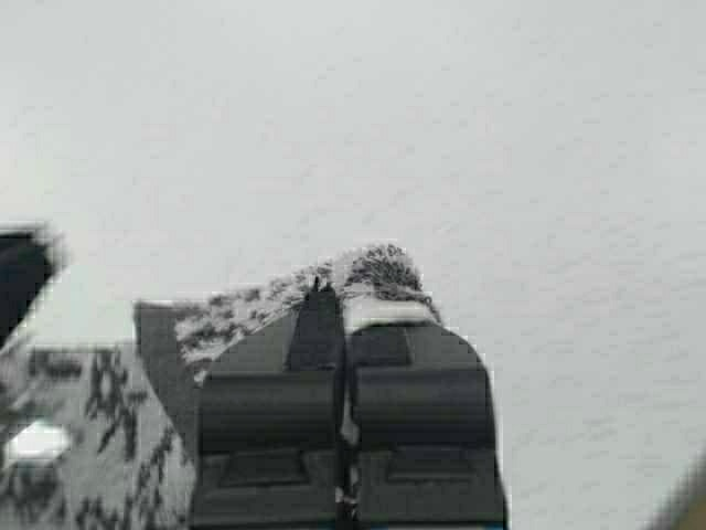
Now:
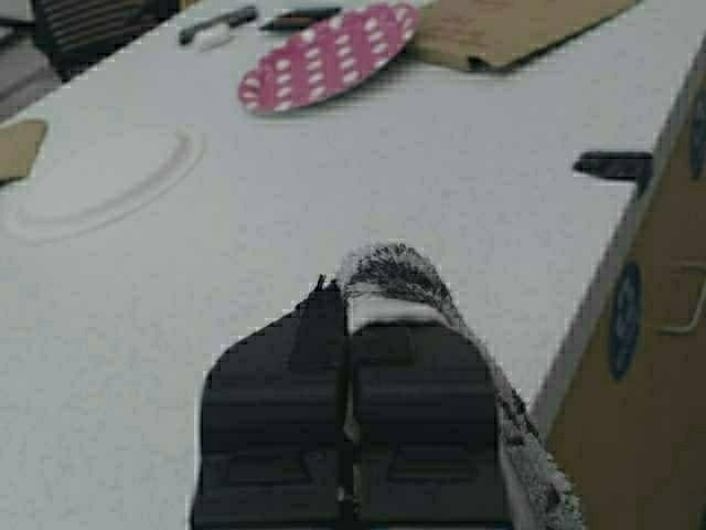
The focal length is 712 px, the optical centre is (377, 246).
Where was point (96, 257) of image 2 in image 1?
out of view
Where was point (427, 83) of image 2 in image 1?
out of view
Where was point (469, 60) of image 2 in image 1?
out of view
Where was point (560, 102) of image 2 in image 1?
out of view
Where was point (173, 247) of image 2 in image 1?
out of view
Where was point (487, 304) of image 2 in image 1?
out of view
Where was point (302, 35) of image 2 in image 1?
out of view
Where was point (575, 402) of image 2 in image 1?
out of view
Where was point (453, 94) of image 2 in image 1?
out of view
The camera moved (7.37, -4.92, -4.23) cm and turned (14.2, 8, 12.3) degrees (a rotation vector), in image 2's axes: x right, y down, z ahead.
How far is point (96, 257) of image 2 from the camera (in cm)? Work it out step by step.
Match in image 1: out of view, so can't triangulate
Depth by eye ≈ 57.3 cm
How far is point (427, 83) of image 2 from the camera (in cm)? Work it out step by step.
Match in image 1: out of view, so can't triangulate
Depth by eye ≈ 66.8 cm
